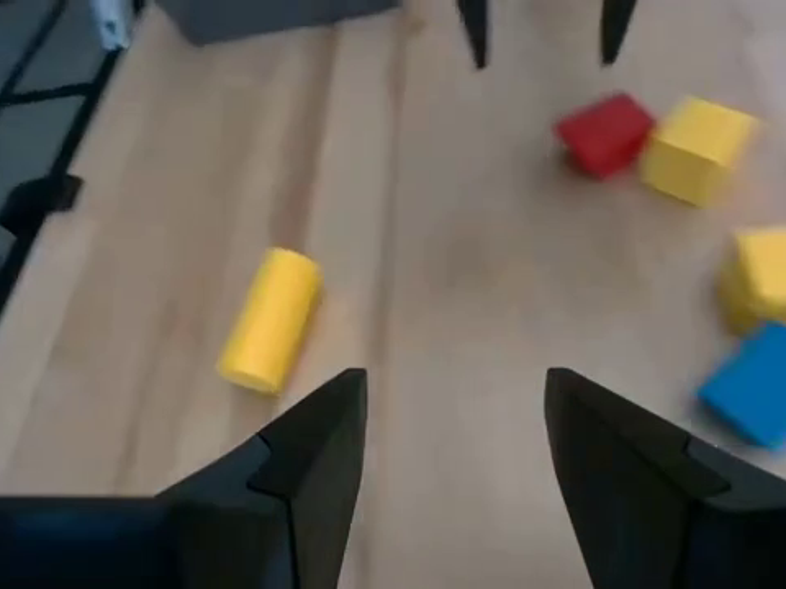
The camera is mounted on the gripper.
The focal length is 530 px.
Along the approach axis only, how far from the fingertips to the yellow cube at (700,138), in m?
About 0.135 m.

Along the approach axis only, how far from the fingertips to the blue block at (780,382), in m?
About 0.060 m.

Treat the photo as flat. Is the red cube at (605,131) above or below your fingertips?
Above.

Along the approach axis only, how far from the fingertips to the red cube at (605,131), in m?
About 0.161 m.

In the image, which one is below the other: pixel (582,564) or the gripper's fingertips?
Pixel (582,564).

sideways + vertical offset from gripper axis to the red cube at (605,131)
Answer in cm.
Right by 8.2 cm, then up by 4.2 cm.

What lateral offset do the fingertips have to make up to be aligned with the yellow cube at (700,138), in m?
Right by 0.113 m.

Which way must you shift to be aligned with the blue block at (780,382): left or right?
Right.

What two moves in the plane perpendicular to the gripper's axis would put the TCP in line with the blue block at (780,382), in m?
Right by 0.116 m, then down by 0.033 m.

